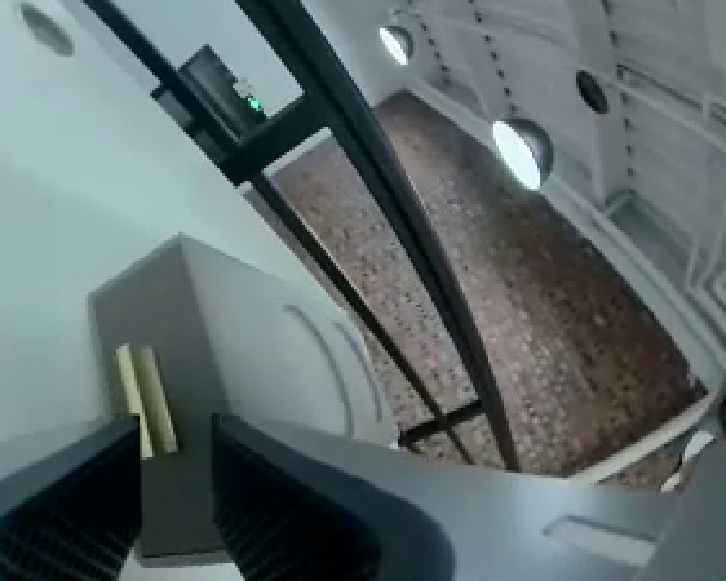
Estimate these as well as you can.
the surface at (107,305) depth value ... 13.9 centimeters
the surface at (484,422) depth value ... 342.4 centimeters
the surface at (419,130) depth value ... 547.3 centimeters
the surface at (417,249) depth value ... 91.7 centimeters
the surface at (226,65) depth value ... 479.8 centimeters
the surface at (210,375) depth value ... 12.5 centimeters
